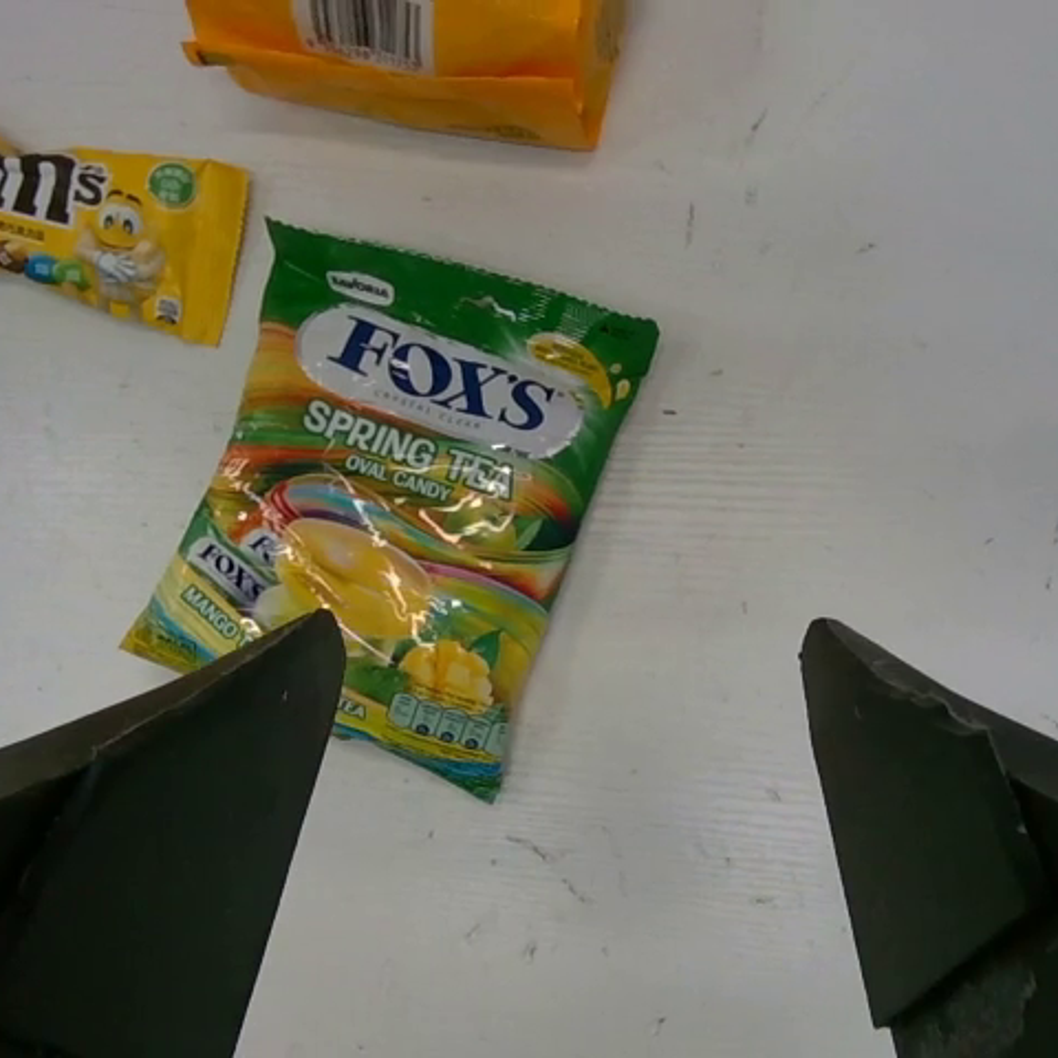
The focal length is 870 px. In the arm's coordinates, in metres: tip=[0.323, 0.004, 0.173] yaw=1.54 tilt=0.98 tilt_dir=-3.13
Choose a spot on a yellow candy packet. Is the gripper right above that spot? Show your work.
Yellow candy packet: at (514, 71)
Where the gripper would land: (612, 628)
Gap right in the picture ≈ -0.029 m
Gap up in the picture ≈ 0.172 m
Picture right, in the arm's axes = (cos(yaw), sin(yaw)) = (cos(1.54), sin(1.54)) = (0.031, 1.000)
Picture up, in the arm's axes = (-sin(yaw), cos(yaw)) = (-1.000, 0.031)
Move = gap right · picture right + gap up · picture up = -0.029 · (0.031, 1.000) + 0.172 · (-1.000, 0.031) = (-0.173, -0.024) m
Goal = tip + move = (0.323, 0.004) + (-0.173, -0.024) = (0.150, -0.020) m
Length of the move = √((-0.173)² + (-0.024)²) = 0.175 m
Lined up (within 0.02 m)? 0.175 ≥ 0.02, so no
